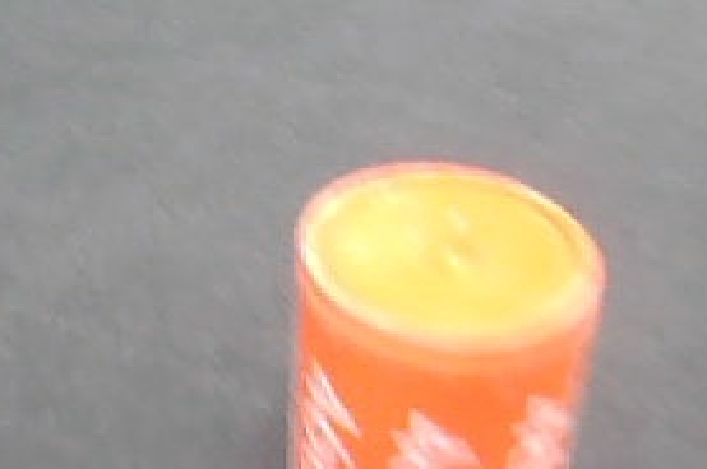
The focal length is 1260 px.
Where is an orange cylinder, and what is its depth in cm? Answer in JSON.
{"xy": [450, 281], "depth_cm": 17.5}
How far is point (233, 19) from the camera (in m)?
0.409
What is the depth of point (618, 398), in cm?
28.0
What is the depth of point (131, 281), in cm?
29.3
